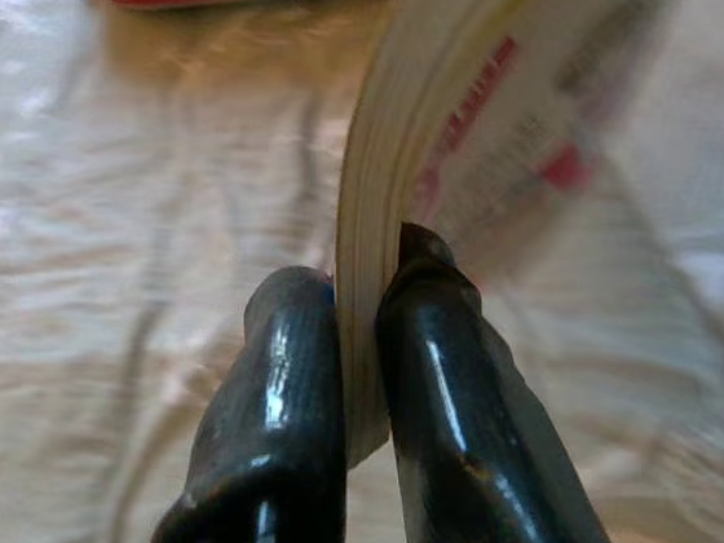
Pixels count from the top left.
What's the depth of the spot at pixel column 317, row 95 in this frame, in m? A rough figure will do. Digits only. 0.50
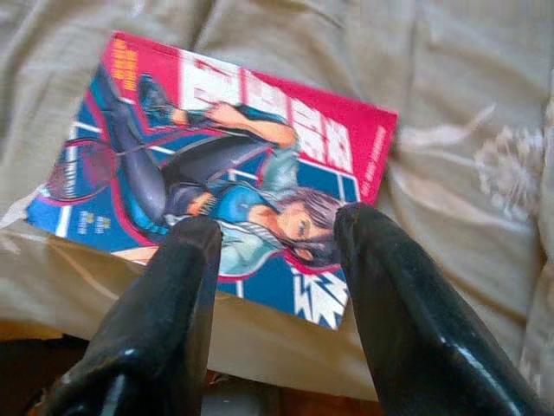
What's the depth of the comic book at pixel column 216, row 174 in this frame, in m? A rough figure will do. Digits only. 0.24
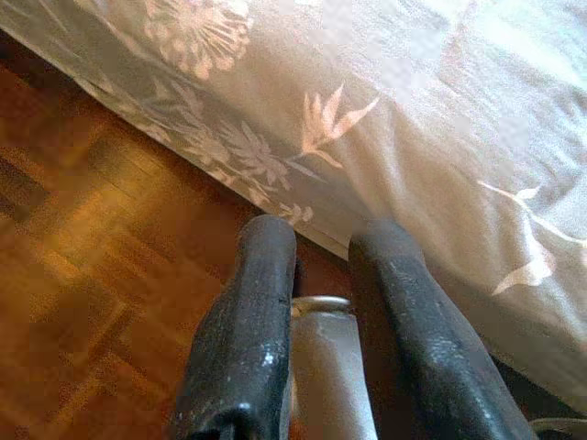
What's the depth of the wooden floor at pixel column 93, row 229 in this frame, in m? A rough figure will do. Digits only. 0.67
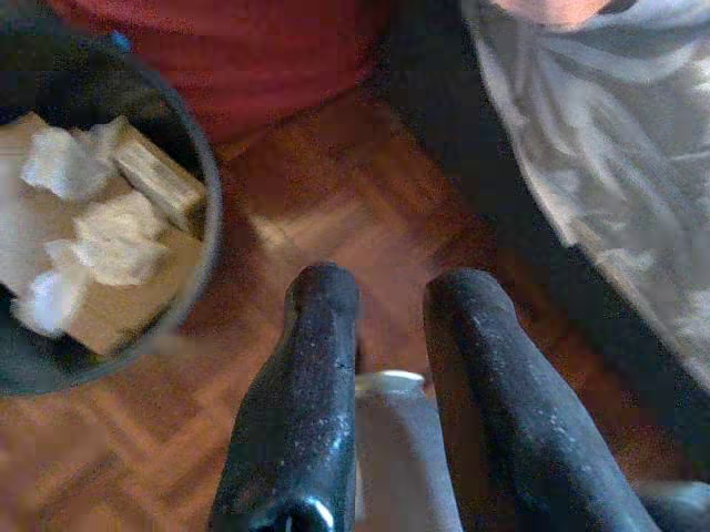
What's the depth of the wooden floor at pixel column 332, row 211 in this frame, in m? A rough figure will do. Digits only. 0.70
